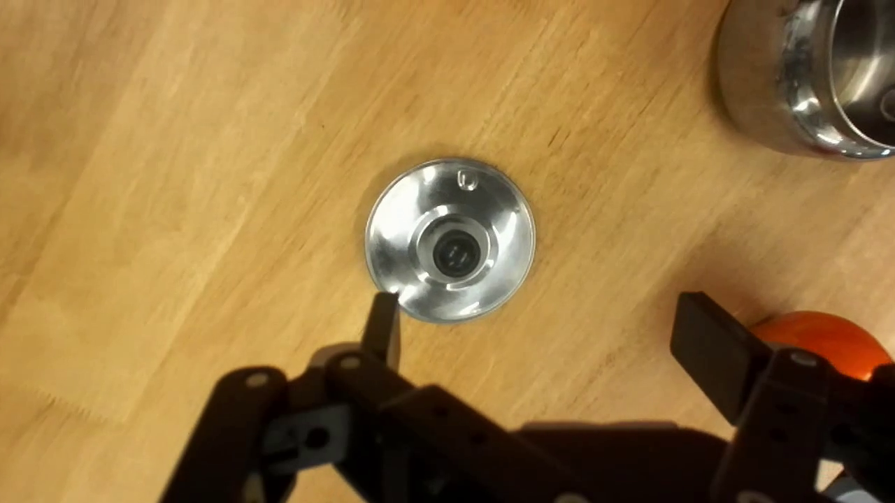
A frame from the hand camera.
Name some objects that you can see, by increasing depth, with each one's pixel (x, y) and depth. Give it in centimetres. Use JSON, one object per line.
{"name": "stainless steel pot", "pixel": [817, 77], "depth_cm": 21.9}
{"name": "orange ball", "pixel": [849, 347], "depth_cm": 26.5}
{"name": "round metal lid", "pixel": [454, 238], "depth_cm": 26.6}

